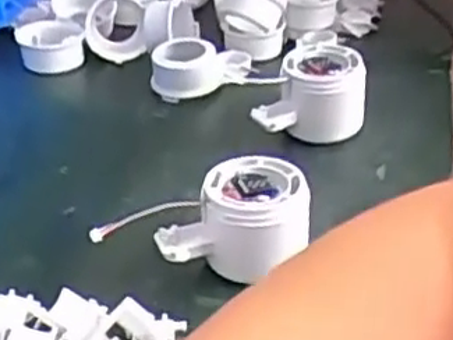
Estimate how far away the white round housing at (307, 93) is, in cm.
61.5
